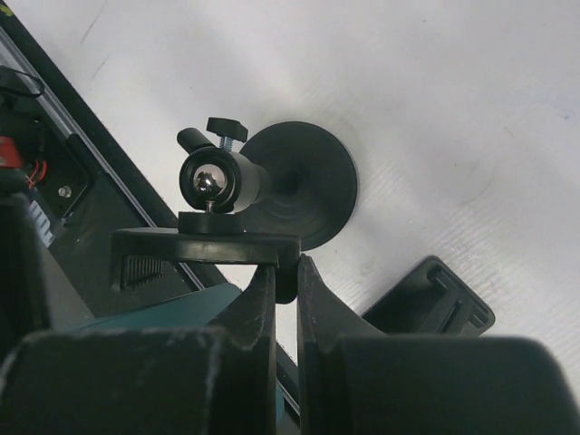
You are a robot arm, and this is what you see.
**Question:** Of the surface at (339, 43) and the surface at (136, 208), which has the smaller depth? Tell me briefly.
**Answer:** The surface at (339, 43) sits closer.

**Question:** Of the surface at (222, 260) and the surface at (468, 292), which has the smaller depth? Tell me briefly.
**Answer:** The surface at (222, 260) sits closer.

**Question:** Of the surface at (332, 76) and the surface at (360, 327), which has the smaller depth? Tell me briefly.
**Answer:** The surface at (360, 327) sits closer.

